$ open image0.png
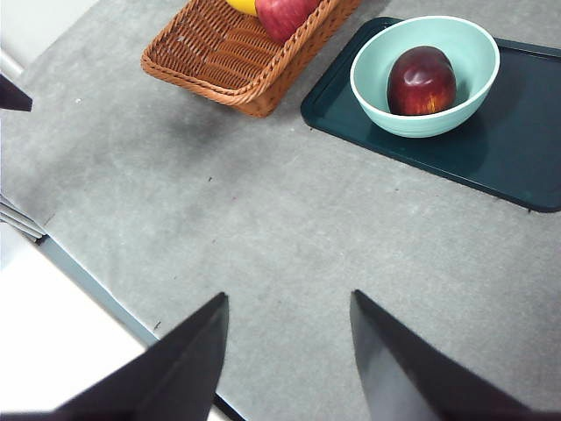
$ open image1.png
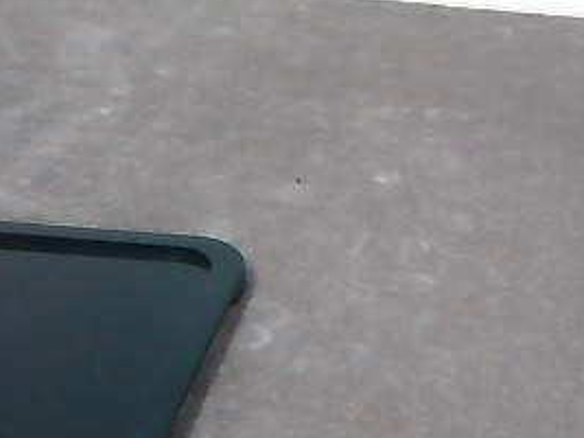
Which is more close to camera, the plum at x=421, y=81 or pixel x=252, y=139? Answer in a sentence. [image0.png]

The plum at x=421, y=81 is closer to the camera.

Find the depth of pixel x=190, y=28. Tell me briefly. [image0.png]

Looks like 19.5 in.

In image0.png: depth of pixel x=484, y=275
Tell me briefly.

Approximately 11.7 in.

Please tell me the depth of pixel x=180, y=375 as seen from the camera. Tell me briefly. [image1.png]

Estimated at 12.9 in.

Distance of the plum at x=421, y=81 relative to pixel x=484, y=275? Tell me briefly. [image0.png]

Estimated: 6.4 in.

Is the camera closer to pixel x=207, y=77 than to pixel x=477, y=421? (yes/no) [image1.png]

No.

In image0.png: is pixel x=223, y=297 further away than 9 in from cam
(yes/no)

No.

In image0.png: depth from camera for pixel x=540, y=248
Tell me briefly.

About 11.6 in from the camera.

